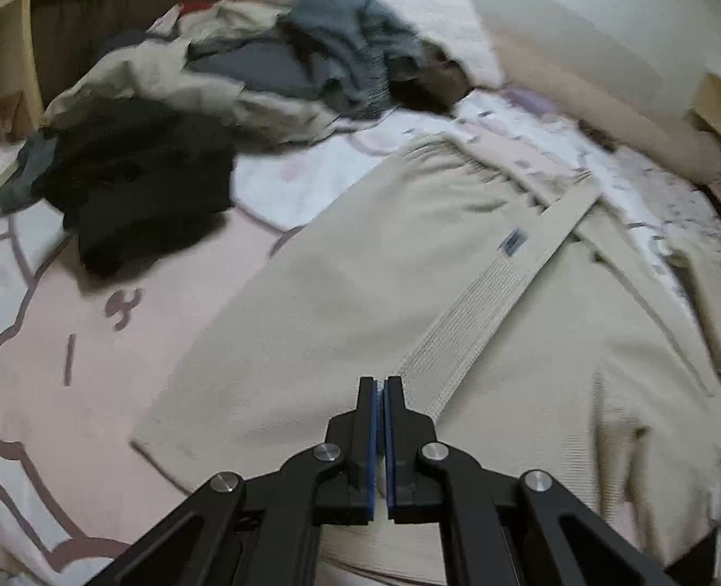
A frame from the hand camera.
Between the point at (x=120, y=428) and the point at (x=557, y=147), the greater distance from the camera belongs to the point at (x=557, y=147).
Between the point at (x=269, y=41) and the point at (x=271, y=397), the greater distance from the camera belongs to the point at (x=269, y=41).
Between the point at (x=462, y=86) and the point at (x=598, y=463), the greater distance from the camera belongs to the point at (x=462, y=86).
The camera is separated from the point at (x=300, y=161) by 35.6 cm.
A straight line from the point at (x=598, y=463) to the point at (x=269, y=41) would be 59.2 cm long.
